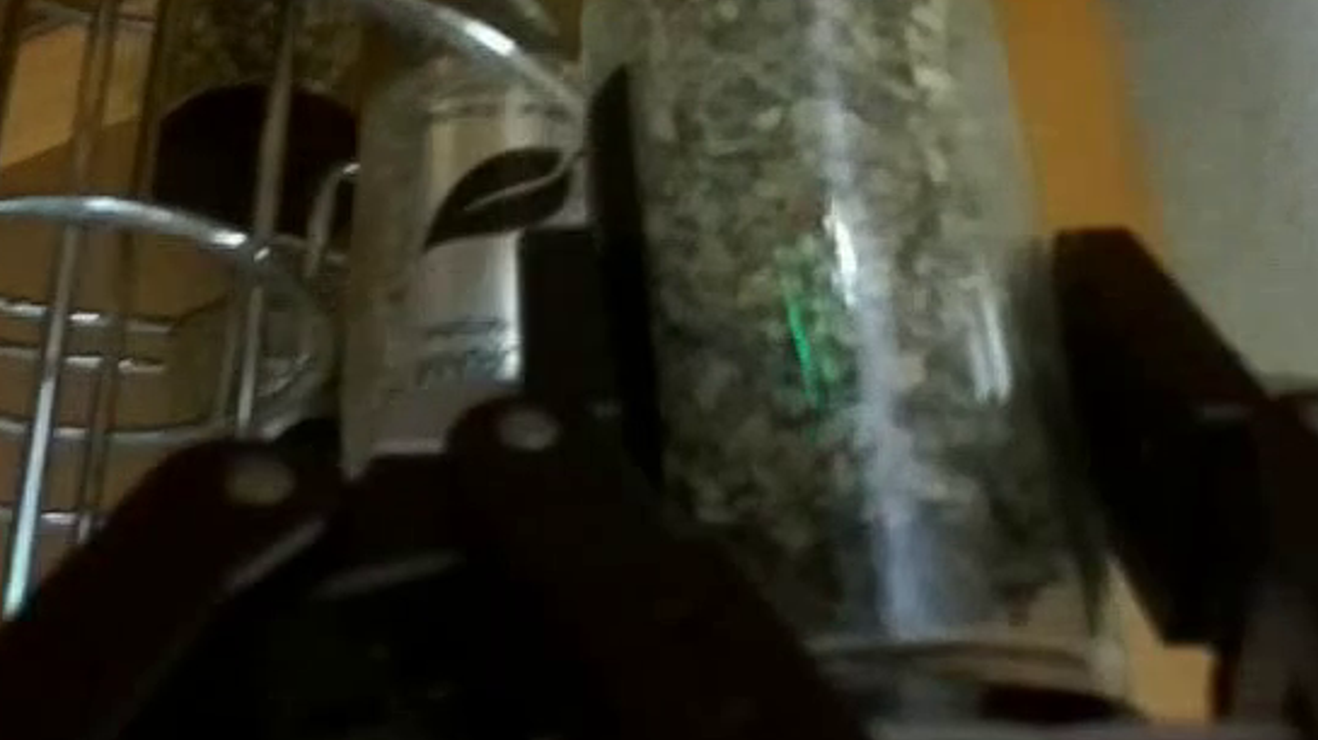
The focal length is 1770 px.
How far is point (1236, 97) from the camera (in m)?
0.428
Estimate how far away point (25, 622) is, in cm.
10.2
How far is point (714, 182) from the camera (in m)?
0.163
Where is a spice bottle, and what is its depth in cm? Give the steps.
Pixel: (789, 30)
Opposite edges: (657, 348), (1035, 278)
Span in the image = √((1035 - 657)² + (348 - 278)²) = 384 px
True span ≈ 3.5 cm
Depth = focal length × true span / span in the image = 1770 × 3.5 / 384 = 16.1 cm
